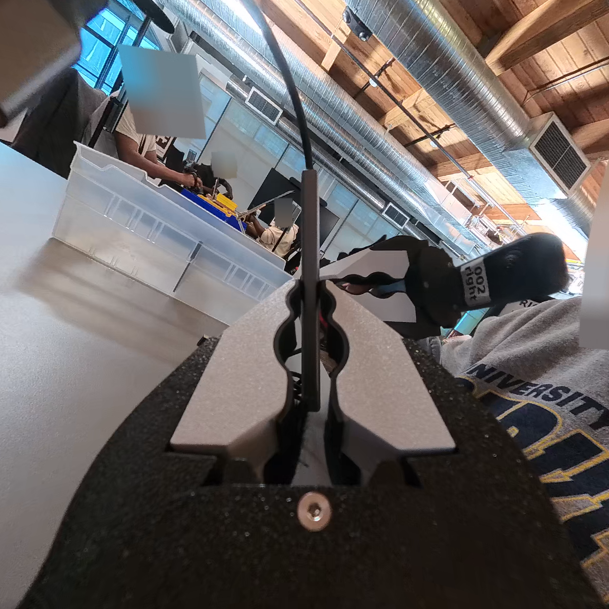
1. For point x=174, y=162 and point x=319, y=544, whose distance to the camera is larger? Return JSON.
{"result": "point x=174, y=162"}
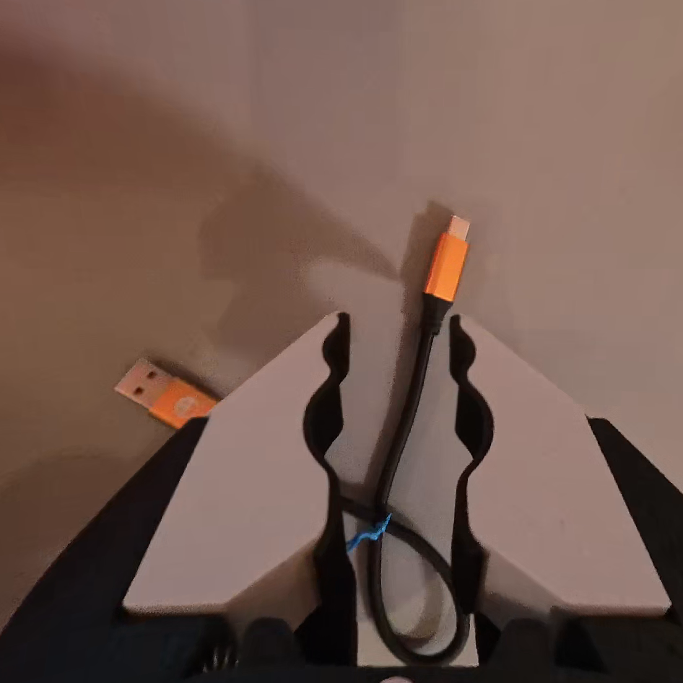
2. For point x=627, y=121 and point x=622, y=470, whose distance to the camera is larger? Return JSON.
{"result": "point x=627, y=121"}
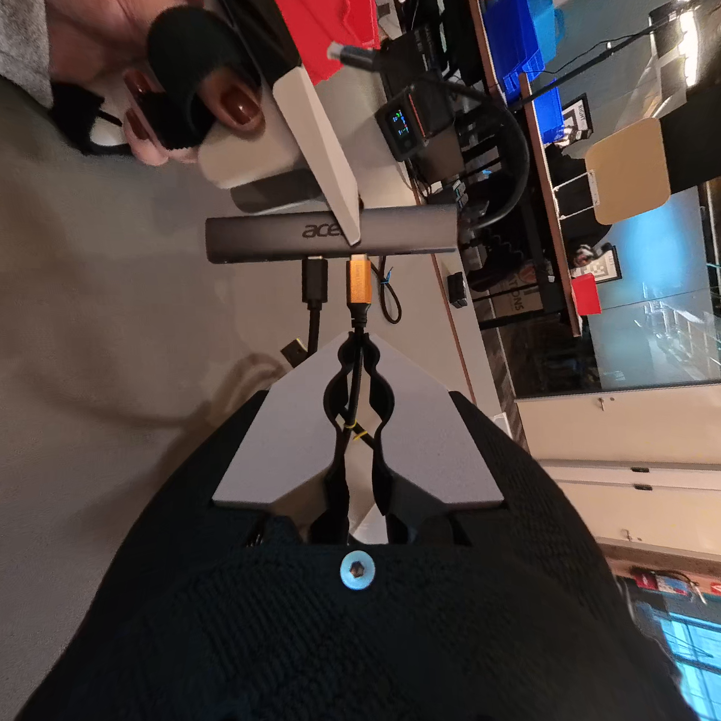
3. For point x=706, y=531 and point x=716, y=13, whose distance to the camera is larger? Return JSON.
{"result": "point x=706, y=531"}
